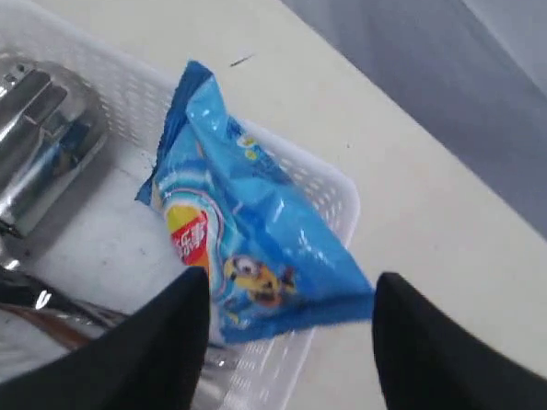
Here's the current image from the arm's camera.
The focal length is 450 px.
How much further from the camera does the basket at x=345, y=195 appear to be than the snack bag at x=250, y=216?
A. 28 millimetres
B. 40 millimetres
B.
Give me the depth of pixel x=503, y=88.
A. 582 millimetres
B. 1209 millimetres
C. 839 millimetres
A.
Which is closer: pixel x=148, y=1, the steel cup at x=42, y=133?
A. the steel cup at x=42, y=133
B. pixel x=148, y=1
A.
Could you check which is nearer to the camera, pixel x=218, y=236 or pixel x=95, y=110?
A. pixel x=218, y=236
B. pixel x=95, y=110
A.
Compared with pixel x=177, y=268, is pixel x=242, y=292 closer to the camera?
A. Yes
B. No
A.
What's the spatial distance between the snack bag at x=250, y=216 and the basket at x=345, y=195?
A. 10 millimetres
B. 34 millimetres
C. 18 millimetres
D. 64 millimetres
D.
